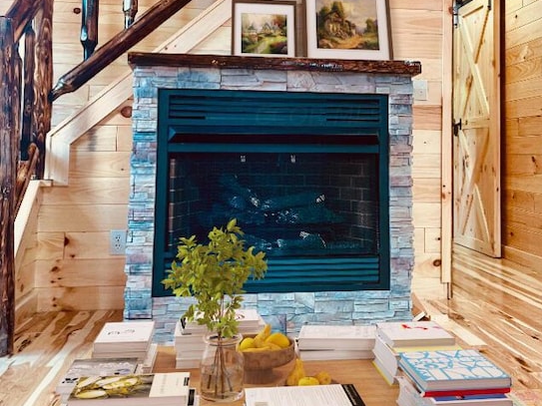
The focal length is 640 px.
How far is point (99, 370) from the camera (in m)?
1.35
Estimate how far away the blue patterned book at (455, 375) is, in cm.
120.5
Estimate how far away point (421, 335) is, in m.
1.51
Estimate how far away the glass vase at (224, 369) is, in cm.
130.3
